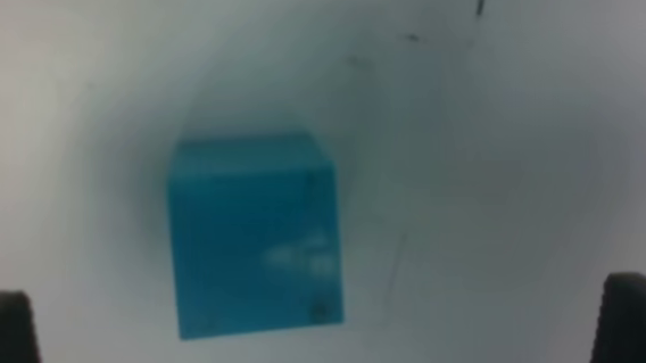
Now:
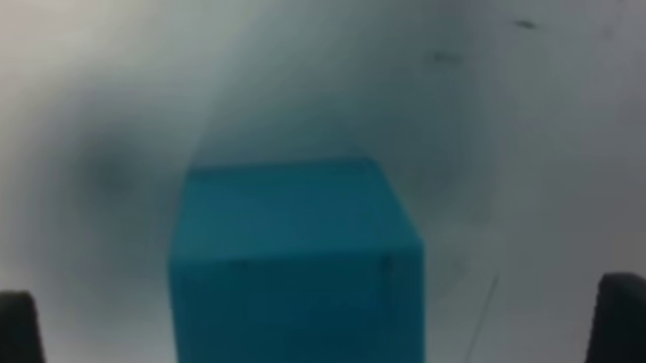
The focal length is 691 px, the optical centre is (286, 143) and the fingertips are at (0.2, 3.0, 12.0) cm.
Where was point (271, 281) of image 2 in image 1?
[237, 195]
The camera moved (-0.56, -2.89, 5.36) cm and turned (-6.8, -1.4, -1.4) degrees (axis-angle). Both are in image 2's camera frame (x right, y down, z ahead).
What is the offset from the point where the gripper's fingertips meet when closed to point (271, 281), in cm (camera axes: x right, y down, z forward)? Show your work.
In image 1: (237, 195)
Lens distortion: small
Without the rotation = (237, 195) rotated by (6.8, 1.4, 1.4) degrees = (254, 112)
Shift in y = 112 - 281 = -169 px
Pixels from centre = 112 - 143 = -31 px
Depth = (focal length * move down - pixels from centre * move ahead) / shift = (691 * (-2.89) - (-31) * 5.36) / (-169) = (-1996.99 - (-166.16)) / (-169) = -1830.83 / (-169) = 10.8 cm
Right of the camera = (x - centre x) * depth / focal length = (271 - 286) * 10.8 / 691 = -0.2 cm
Down from the camera = (y - centre y) * depth / focal length = (281 - 143) * 10.8 / 691 = 2.2 cm
From the fingertips = (right, down, depth) - fingertips = (-0.2, 2.2, 10.8) - (0.2, 3.0, 12.0) = (-0.4, -0.8, -1.2) cm
Is that point where the fingertips would close? maybe
